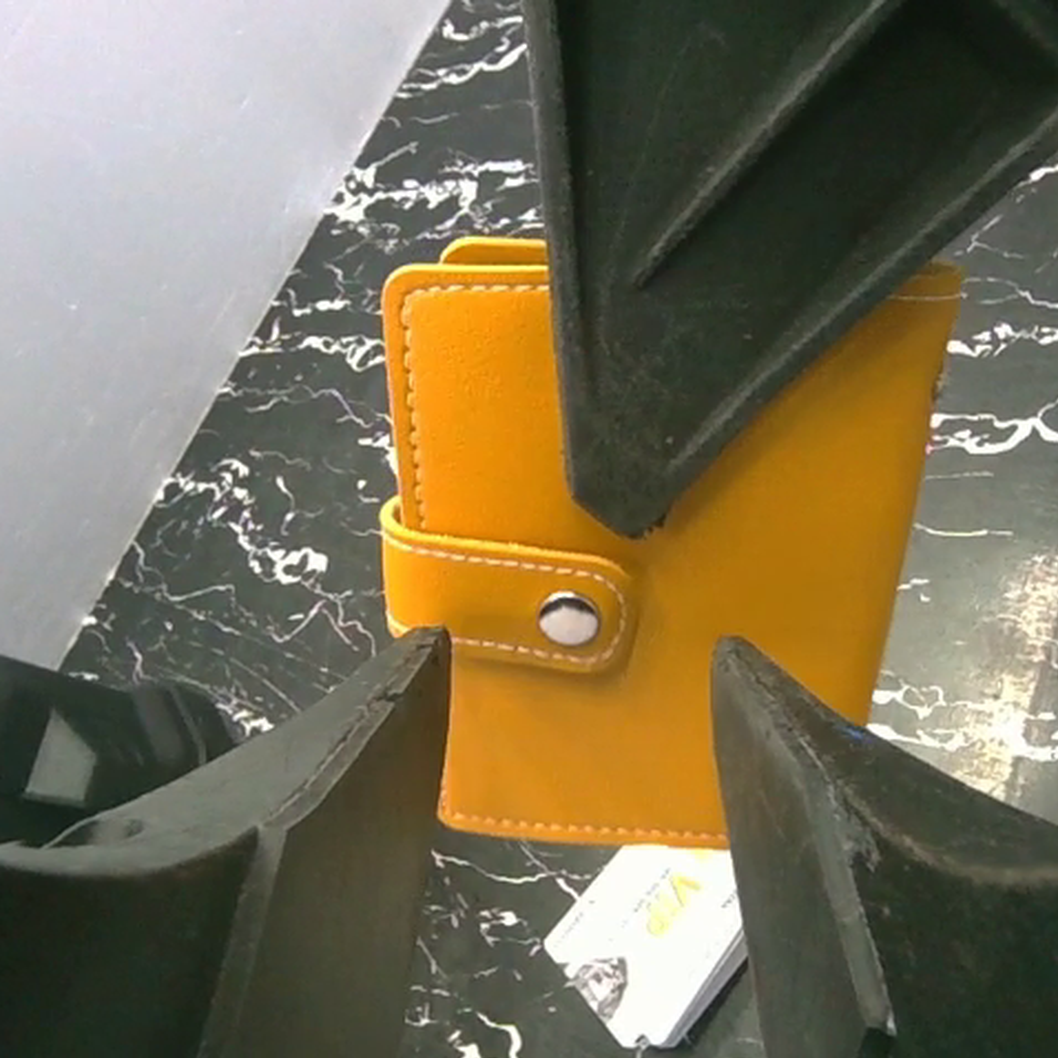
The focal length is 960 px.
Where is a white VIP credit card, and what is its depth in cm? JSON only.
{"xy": [642, 946], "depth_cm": 36.7}
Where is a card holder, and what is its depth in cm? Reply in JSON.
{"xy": [589, 614], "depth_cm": 14.7}
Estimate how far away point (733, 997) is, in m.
0.36
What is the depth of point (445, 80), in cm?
77.4
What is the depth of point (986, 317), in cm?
44.6
